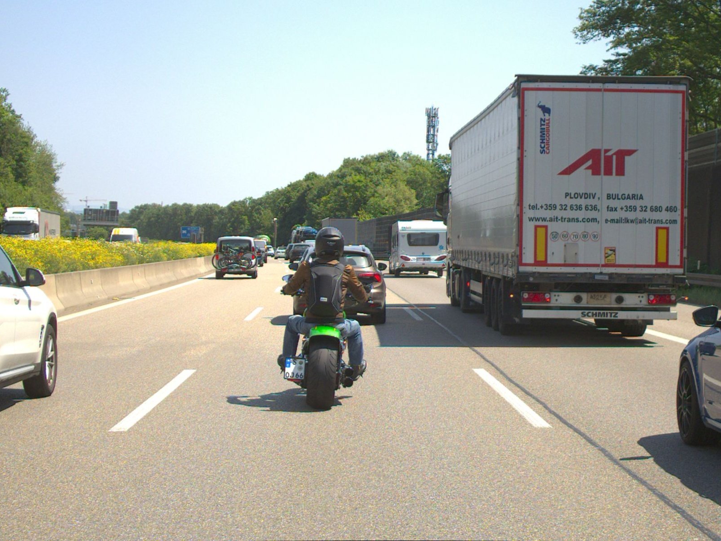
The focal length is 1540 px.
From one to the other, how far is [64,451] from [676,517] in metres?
4.74

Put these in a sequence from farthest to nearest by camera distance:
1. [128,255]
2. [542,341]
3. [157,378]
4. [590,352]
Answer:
[128,255]
[542,341]
[590,352]
[157,378]

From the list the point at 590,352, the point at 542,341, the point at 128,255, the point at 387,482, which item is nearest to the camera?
the point at 387,482

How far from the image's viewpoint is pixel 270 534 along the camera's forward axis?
8.13 m

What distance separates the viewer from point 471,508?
889cm

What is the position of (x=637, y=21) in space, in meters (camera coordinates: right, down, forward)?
(13.73, -12.24, 76.30)

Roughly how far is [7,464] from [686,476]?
460cm

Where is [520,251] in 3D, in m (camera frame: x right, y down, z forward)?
(2.52, -0.30, 24.24)

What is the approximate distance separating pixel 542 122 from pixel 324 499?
14210 mm

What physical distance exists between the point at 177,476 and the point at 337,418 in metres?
3.41

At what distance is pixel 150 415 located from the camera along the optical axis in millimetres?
13696

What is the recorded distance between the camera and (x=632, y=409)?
47.2 ft

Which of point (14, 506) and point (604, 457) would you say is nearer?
point (14, 506)

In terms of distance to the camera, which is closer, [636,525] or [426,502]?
[636,525]

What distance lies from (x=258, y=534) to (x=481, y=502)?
5.32ft

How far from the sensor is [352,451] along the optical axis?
11.3 meters

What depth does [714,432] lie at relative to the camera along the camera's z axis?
11199mm

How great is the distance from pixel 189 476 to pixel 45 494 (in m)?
1.01

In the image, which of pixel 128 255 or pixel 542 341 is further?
pixel 128 255

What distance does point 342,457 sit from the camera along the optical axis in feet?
36.3

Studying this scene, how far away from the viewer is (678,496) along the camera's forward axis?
9536 millimetres

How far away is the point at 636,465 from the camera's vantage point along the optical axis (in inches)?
426

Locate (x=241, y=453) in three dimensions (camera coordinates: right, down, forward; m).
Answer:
(-0.86, 1.32, 11.22)
